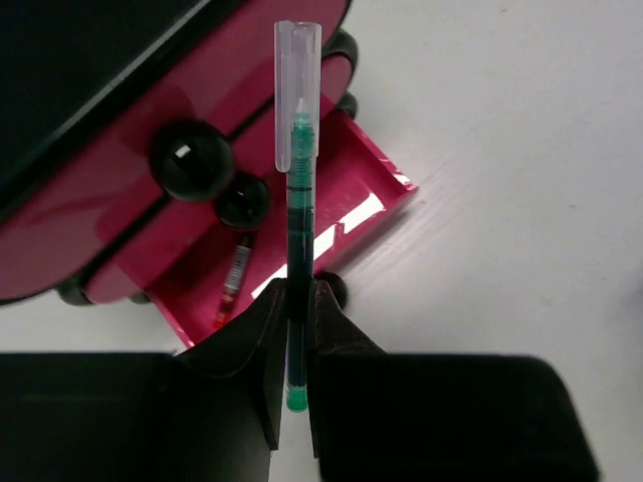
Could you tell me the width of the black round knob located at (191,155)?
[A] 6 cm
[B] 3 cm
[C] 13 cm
[B]
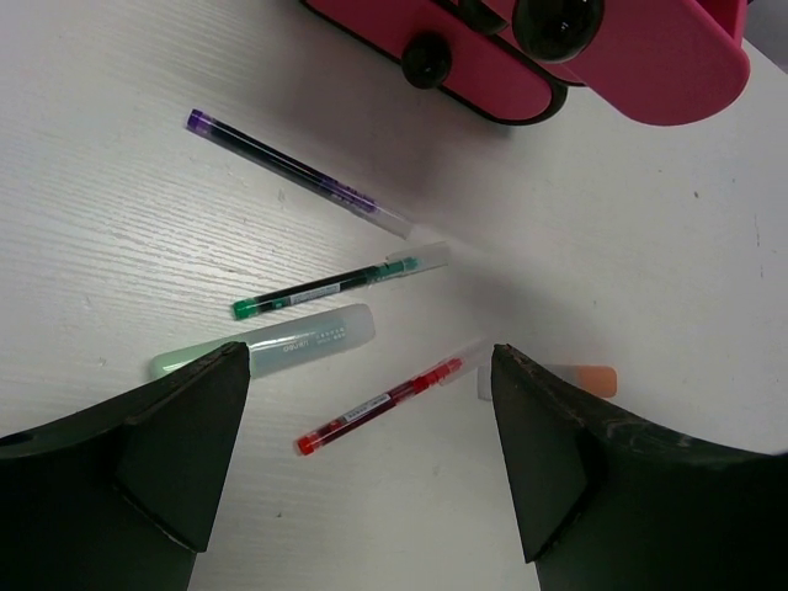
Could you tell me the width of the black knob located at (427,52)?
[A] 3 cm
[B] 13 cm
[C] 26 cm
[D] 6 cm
[A]
